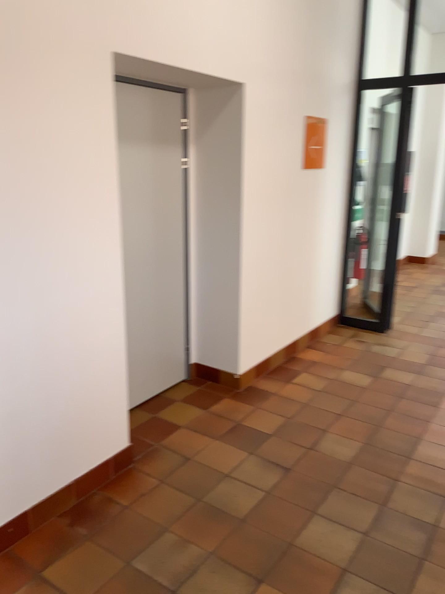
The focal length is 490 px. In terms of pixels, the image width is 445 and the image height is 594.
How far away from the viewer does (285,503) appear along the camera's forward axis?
2416mm

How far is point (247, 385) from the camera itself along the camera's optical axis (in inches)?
145

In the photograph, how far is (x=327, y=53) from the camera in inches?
158

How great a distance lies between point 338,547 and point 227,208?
2.14 metres

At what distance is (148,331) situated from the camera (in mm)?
3361

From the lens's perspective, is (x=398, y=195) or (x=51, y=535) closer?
(x=51, y=535)

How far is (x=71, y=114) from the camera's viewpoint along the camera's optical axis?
209cm

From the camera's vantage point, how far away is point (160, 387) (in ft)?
11.6

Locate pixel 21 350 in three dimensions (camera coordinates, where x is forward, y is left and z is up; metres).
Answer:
(2.06, 0.84, -0.25)

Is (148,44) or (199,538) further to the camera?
(148,44)

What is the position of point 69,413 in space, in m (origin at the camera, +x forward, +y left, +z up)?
(2.33, 0.72, -0.58)

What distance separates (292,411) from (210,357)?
2.47ft

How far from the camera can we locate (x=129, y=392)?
3311mm

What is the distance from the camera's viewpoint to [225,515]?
2.33m

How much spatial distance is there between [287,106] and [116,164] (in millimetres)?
1484

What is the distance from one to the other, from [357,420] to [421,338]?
1836 millimetres

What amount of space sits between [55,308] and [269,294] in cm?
198

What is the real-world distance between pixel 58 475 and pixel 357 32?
4.32 meters

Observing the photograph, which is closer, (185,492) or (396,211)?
(185,492)

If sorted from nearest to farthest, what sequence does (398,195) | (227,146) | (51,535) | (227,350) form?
(51,535) → (227,146) → (227,350) → (398,195)

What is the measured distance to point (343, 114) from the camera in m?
4.44

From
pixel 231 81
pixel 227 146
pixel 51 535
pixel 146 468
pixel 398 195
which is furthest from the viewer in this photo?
pixel 398 195

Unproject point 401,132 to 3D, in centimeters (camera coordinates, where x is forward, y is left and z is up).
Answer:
(455, -166, 146)
